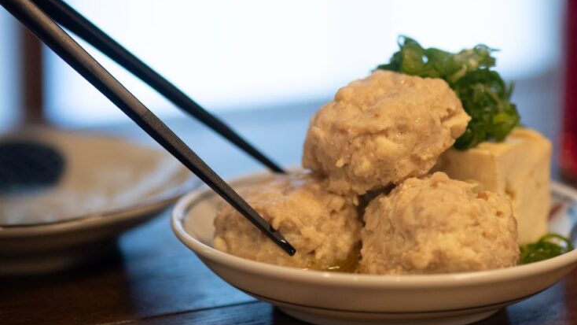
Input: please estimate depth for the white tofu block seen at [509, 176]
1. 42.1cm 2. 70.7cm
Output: 1. 42.1cm
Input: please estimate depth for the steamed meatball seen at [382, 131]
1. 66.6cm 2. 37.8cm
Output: 2. 37.8cm
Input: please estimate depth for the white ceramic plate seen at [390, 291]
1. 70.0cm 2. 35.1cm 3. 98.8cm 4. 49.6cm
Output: 2. 35.1cm
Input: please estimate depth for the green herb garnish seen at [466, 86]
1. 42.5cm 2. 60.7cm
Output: 1. 42.5cm
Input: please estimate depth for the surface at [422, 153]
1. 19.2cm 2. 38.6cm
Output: 2. 38.6cm
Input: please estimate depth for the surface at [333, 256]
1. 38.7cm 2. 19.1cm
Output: 1. 38.7cm
